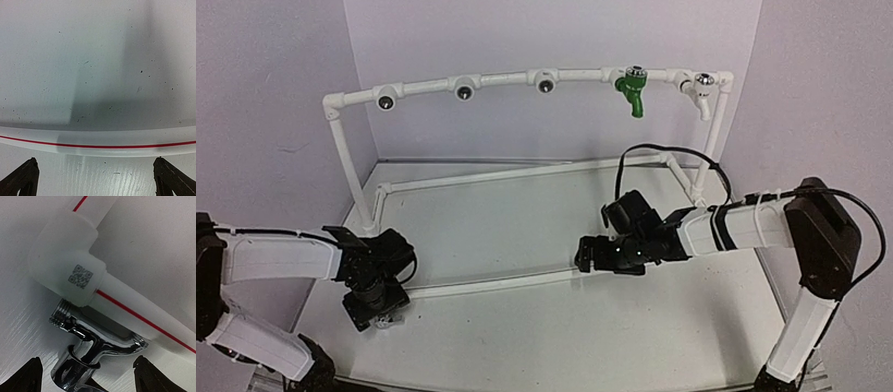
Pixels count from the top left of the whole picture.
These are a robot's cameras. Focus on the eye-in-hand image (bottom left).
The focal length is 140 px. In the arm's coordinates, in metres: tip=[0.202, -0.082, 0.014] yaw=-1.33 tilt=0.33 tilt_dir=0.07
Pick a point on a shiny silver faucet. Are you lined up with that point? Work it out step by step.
Shiny silver faucet: pixel (98, 341)
Going straight down, the gripper lands at: (90, 360)
Error right in the picture ≈ 0.006 m
Error up in the picture ≈ 0.015 m
Picture right, in the arm's axes = (cos(yaw), sin(yaw)) = (cos(-1.33), sin(-1.33)) = (0.238, -0.971)
Picture up, in the arm's axes = (-sin(yaw), cos(yaw)) = (0.971, 0.238)
Move = error right × picture right + error up × picture up = 0.006 × (0.238, -0.971) + 0.015 × (0.971, 0.238) = (0.016, -0.002) m
Target = tip + move = (0.202, -0.082) + (0.016, -0.002) = (0.218, -0.084) m
Length of the move = √(0.016² + (-0.002)²) = 0.016 m
Lined up (within 0.02 m)? 0.016 < 0.02, so yes
